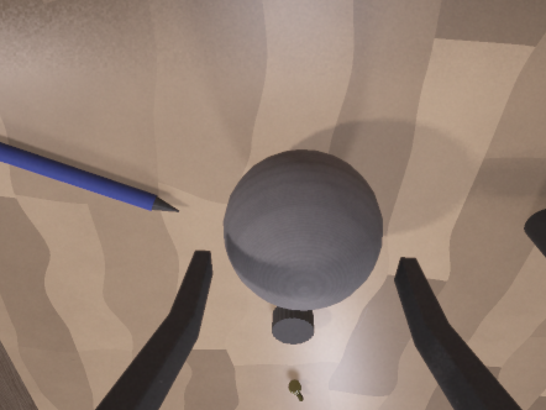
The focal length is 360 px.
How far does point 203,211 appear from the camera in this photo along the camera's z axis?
195 millimetres

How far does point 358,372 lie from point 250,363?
82 millimetres

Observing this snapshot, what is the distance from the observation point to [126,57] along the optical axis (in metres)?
0.15

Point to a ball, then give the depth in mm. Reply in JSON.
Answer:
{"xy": [303, 230], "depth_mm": 122}

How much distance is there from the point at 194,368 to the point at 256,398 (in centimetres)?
6.1

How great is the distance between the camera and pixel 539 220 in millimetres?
183

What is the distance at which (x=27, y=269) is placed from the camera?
0.23m

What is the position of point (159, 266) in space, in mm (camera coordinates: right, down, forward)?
(-68, 36, 221)

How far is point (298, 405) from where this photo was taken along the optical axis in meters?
0.31

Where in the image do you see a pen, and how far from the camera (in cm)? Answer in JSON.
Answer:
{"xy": [21, 158], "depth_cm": 17.1}

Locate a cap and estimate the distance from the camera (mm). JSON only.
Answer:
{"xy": [292, 325], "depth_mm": 230}

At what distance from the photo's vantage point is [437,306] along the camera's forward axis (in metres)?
0.12

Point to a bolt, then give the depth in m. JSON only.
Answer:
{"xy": [295, 389], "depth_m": 0.283}

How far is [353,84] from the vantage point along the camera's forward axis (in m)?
0.15

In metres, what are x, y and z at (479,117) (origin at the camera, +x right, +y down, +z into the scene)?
(0.092, -0.039, 0.157)

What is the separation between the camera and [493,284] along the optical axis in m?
0.22
